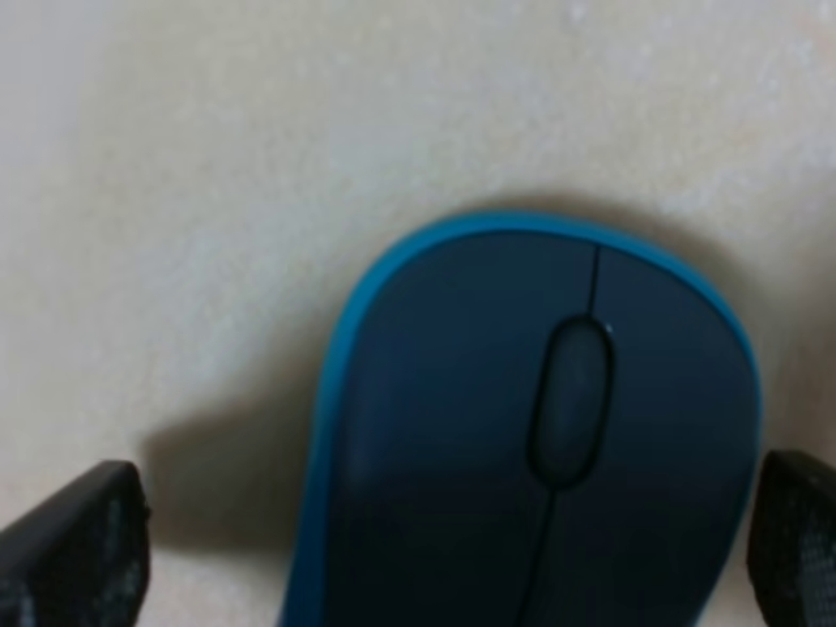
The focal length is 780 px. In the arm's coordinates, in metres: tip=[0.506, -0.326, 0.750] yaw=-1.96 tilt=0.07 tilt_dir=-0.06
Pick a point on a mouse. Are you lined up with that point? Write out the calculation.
Mouse: pixel (534, 430)
Where the gripper would land: (446, 519)
Gap right in the picture ≈ 0.011 m
Gap up in the picture ≈ 0.023 m
Picture right, in the arm's axes = (cos(yaw), sin(yaw)) = (cos(-1.96), sin(-1.96)) = (-0.379, -0.925)
Picture up, in the arm's axes = (-sin(yaw), cos(yaw)) = (0.925, -0.379)
Move = gap right · picture right + gap up · picture up = 0.011 · (-0.379, -0.925) + 0.023 · (0.925, -0.379) = (0.017, -0.019) m
New position = tip + move = (0.506, -0.326) + (0.017, -0.019) = (0.523, -0.345) m
Length of the move = √(0.017² + (-0.019)²) = 0.025 m
Lined up (within 0.02 m)? 0.025 ≥ 0.02, so no
